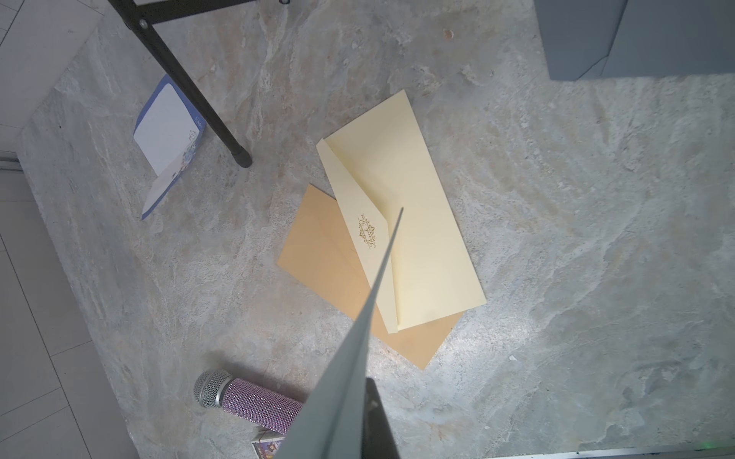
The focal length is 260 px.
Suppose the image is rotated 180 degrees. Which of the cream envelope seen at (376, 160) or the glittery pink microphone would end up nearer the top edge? the glittery pink microphone
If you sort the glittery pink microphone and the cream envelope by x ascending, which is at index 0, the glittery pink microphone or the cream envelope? the glittery pink microphone
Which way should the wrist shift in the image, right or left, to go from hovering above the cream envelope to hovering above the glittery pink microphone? left
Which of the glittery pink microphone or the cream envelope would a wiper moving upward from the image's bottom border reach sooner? the glittery pink microphone
